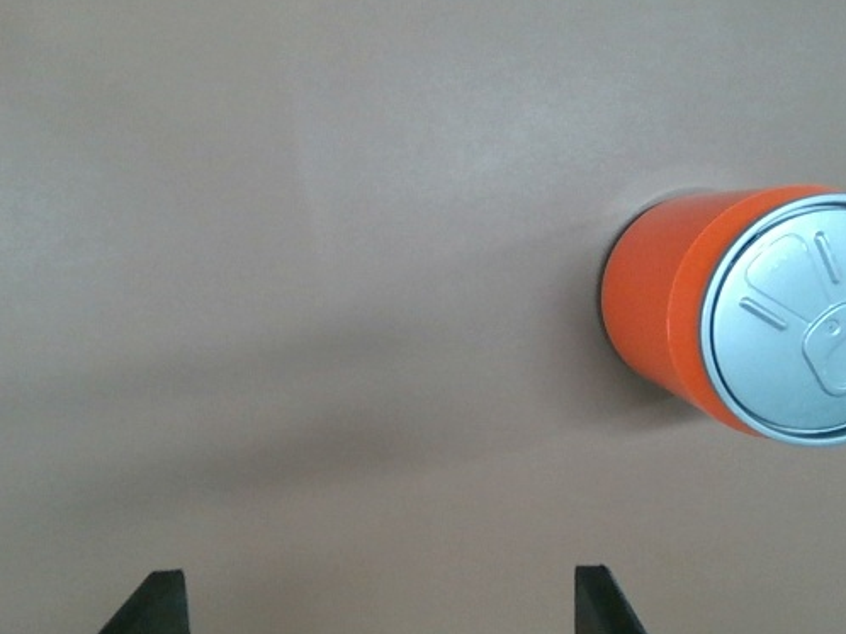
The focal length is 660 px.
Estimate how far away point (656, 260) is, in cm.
49.6
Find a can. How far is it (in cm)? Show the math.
Position in the image: (789, 308)
Opposite edges: (747, 432), (804, 186)
Span in the image = sqrt((804 - 747)**2 + (432 - 186)**2) = 253 px
True span ~ 16.4 cm
Depth = focal length * true span / span in the image = 660 * 16.4 / 253 = 42.8 cm
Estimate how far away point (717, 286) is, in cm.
41.6
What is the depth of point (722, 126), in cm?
59.4
